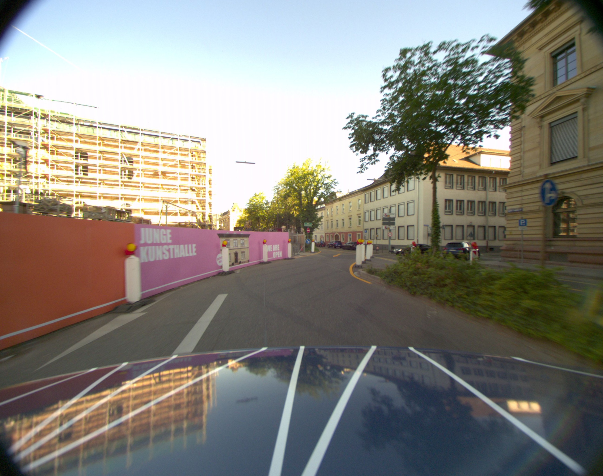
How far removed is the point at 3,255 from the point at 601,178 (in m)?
22.1

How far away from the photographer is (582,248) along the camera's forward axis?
11926 millimetres

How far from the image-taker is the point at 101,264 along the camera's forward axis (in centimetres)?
447

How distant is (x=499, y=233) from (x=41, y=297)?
4198 cm

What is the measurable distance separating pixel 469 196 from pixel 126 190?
5016 cm

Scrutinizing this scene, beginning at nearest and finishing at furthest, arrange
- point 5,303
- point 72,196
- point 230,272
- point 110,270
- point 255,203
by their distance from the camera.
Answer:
point 5,303, point 110,270, point 230,272, point 72,196, point 255,203

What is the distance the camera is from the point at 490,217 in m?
29.8

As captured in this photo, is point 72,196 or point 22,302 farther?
point 72,196

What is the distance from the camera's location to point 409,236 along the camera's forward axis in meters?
30.2

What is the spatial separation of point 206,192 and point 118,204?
12.8m

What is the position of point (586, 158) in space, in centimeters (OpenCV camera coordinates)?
(1590, -458, 1187)

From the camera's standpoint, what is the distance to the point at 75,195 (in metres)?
30.6

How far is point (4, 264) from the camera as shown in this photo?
3069 mm

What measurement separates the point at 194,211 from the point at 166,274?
1078 inches

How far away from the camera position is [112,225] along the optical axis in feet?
47.1

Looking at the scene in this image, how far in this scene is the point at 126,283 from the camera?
494 centimetres

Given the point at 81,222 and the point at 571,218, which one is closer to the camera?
the point at 81,222

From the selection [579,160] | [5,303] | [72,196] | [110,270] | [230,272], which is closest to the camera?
[5,303]

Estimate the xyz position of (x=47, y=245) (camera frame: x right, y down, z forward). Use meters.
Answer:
(-4.30, 0.08, 3.57)

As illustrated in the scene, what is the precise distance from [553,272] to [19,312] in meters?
19.7

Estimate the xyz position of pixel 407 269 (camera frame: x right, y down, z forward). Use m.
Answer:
(3.76, 1.05, 7.59)

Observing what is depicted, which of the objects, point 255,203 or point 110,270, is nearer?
point 110,270

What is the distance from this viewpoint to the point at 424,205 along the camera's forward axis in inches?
1088
